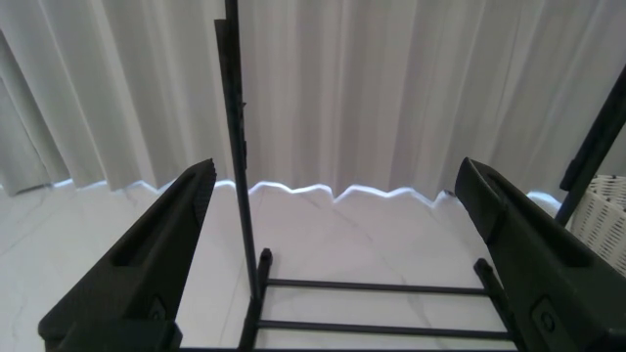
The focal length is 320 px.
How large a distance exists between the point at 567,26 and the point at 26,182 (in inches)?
86.70

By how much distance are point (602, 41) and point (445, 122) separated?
22.36 inches

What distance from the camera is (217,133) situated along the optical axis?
4.351 ft

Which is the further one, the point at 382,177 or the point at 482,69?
the point at 382,177

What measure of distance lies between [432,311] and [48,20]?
1562 mm

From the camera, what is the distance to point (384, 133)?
130.5cm

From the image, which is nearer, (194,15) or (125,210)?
(194,15)

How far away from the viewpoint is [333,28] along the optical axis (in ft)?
3.64

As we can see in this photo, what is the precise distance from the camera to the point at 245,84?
121.4 cm

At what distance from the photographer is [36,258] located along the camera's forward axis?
107.6 cm

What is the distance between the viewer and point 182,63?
1176 millimetres

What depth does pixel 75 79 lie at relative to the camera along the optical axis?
3.837ft

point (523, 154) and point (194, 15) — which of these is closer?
point (194, 15)

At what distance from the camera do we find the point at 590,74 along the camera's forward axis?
3.799 ft

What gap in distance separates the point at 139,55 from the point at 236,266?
33.43 inches

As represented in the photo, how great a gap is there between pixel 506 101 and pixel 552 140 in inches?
12.48

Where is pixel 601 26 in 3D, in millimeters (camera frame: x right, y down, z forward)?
(988, -524, 1070)

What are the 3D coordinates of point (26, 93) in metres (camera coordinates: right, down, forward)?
(-1.100, -0.340, 1.224)

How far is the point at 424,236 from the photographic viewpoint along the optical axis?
4.029 ft

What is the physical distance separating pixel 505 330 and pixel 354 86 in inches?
36.53

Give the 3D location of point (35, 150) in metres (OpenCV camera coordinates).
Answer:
(-1.175, -0.131, 1.349)
